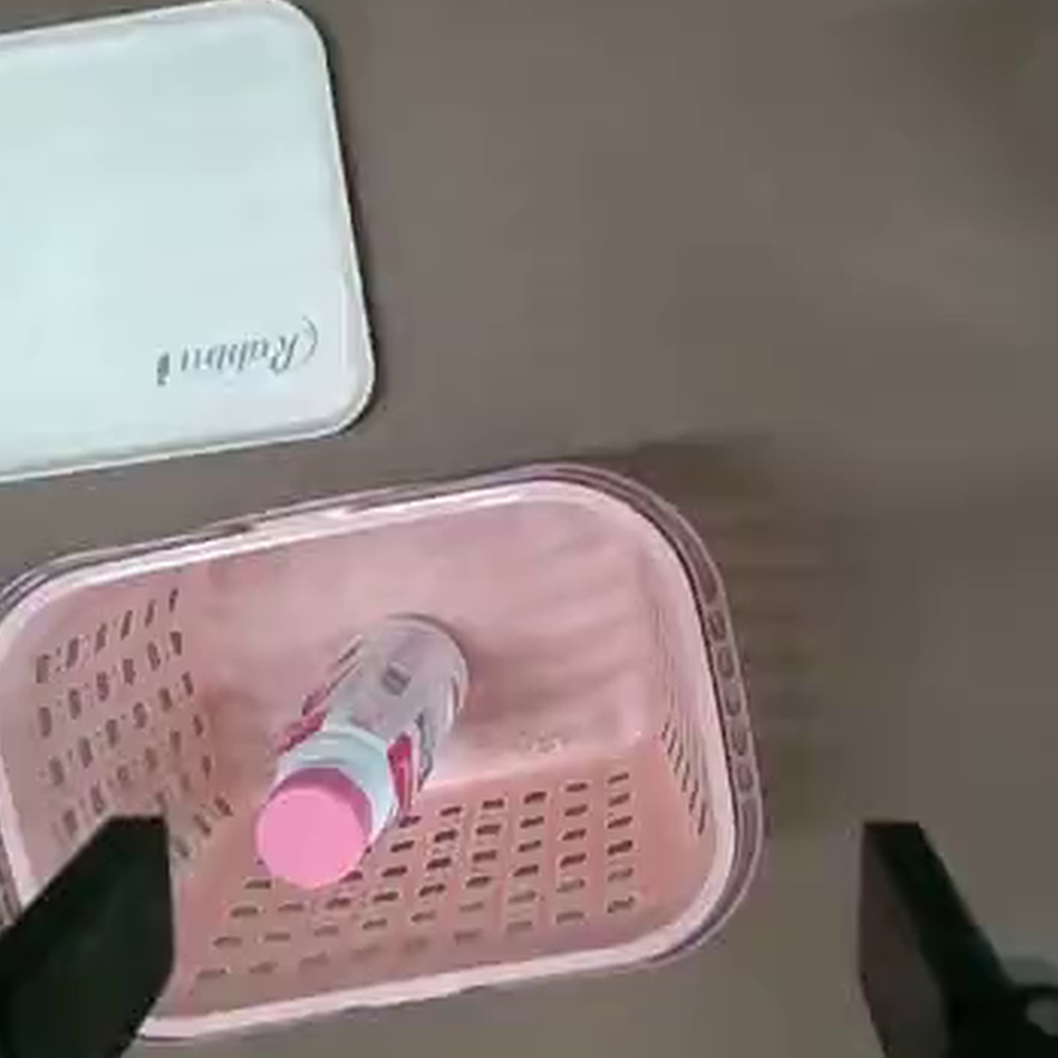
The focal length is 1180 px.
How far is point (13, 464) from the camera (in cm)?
60.9
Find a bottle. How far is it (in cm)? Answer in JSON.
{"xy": [355, 757], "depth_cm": 44.3}
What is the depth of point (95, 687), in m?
0.519
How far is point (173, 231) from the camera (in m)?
0.595
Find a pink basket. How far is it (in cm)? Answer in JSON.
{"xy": [584, 835], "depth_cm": 54.5}
